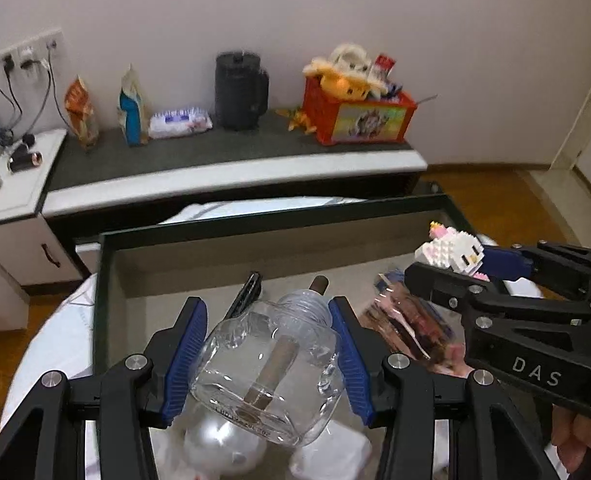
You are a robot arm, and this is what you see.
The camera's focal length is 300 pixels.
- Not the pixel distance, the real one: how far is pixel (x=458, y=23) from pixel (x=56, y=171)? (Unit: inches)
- 61.4 in
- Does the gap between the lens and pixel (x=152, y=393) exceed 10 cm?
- no
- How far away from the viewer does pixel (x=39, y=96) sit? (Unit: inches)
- 23.7 in
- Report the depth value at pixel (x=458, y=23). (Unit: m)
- 0.848 m
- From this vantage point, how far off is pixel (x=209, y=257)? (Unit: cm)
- 20.6 cm
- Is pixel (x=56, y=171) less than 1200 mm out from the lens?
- yes
